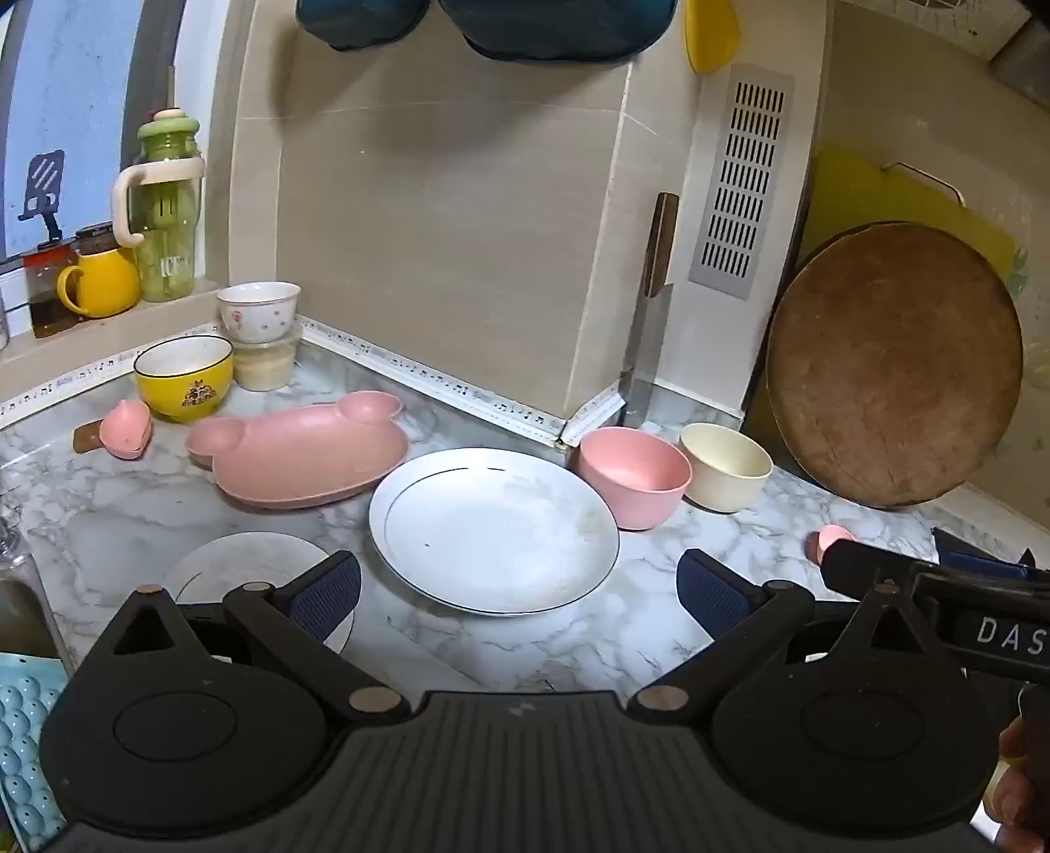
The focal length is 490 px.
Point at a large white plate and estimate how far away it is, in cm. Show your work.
Location: (486, 531)
Edge pixels: (370, 520), (618, 544)
Apparent span = √((618 − 370)² + (544 − 520)²) = 249 px
Physical span ≈ 20.2 cm
Depth = focal length × physical span ÷ apparent span = 490 × 20.2 ÷ 249 = 39.8 cm
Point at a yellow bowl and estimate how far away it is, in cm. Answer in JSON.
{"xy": [184, 377], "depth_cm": 43.4}
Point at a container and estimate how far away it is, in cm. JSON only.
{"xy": [260, 365], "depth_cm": 56.2}
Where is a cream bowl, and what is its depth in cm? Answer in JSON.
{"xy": [709, 442], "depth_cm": 55.3}
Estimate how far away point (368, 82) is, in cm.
42.8
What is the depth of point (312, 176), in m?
0.524
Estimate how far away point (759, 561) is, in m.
0.436
